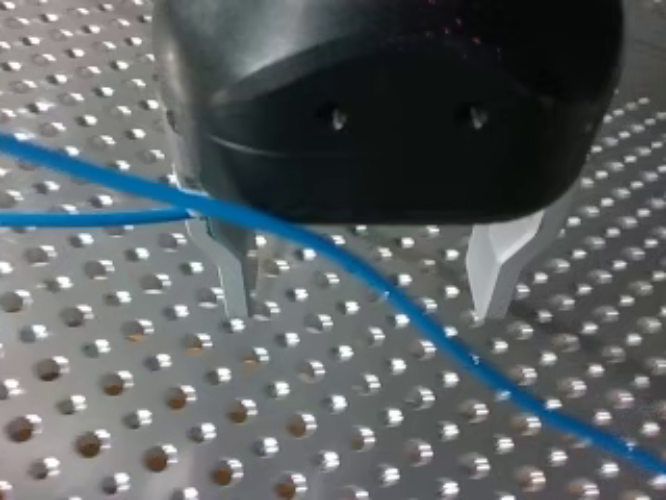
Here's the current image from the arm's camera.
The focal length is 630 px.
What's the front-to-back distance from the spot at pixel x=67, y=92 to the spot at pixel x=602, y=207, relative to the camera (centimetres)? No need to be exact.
4 cm.
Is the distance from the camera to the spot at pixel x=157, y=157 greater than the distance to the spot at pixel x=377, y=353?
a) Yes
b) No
a
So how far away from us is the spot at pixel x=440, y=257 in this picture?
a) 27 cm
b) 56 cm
a
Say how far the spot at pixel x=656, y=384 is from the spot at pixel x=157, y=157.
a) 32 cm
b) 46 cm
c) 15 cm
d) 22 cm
d
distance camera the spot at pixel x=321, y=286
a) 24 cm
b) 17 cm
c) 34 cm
a
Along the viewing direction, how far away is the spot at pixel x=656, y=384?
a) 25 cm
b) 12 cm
a
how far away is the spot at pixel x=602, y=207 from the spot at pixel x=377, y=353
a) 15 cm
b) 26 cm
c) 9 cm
a
